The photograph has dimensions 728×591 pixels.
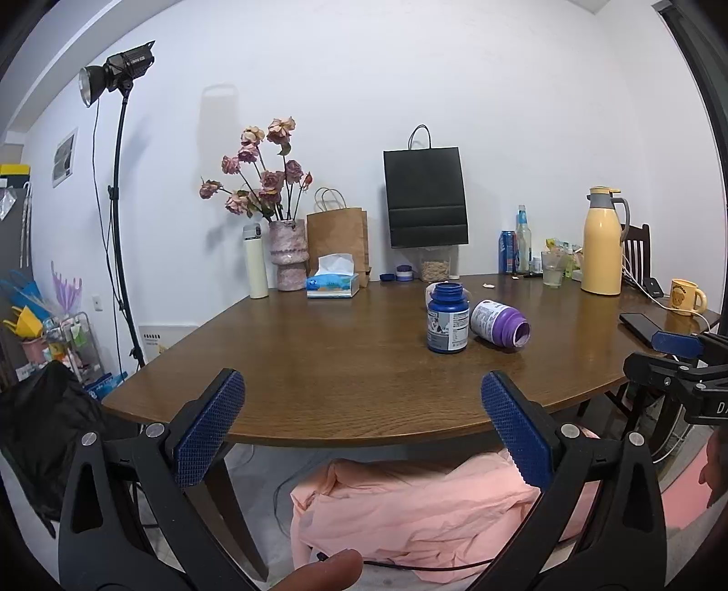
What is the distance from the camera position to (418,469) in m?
0.339

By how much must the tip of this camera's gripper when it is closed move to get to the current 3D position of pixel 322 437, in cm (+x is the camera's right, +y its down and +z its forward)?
(-3.8, 10.9, 11.2)

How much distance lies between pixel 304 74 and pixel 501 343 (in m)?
1.118

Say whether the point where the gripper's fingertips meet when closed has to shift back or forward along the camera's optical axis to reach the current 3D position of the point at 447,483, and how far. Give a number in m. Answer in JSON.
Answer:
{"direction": "forward", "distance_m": 0.094}

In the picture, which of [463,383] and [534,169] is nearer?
[463,383]

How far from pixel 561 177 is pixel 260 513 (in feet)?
5.570

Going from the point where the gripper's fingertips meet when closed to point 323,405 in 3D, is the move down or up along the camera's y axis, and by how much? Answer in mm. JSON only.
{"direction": "down", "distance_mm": 97}

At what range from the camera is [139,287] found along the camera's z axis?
3.428 ft

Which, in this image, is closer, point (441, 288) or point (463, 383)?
point (463, 383)

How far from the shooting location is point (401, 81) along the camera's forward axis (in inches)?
33.12

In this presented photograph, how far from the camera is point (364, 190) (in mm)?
947

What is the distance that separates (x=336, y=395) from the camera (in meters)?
0.318

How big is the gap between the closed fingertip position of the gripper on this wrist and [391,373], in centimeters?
24.7

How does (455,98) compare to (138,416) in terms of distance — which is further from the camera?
(455,98)

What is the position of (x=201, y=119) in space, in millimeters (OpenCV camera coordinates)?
(-676, -721, 880)

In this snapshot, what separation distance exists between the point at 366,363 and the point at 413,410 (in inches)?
5.13

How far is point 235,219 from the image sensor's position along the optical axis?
978 mm

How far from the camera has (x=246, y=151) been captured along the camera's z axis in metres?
0.694

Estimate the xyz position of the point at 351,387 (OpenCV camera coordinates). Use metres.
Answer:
(-0.012, 0.121, 0.334)

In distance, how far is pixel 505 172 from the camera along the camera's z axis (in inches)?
35.79

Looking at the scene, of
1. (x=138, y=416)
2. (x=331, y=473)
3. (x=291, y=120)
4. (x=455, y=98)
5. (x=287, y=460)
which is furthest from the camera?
(x=455, y=98)

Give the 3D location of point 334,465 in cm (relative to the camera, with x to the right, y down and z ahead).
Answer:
(-3.9, 25.3, 34.6)

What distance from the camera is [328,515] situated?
0.235 meters

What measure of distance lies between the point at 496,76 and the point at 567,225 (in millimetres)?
702

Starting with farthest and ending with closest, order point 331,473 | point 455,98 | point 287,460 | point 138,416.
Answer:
point 455,98 → point 287,460 → point 331,473 → point 138,416

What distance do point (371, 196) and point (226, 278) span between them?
64.8 cm

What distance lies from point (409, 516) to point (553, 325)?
0.435m
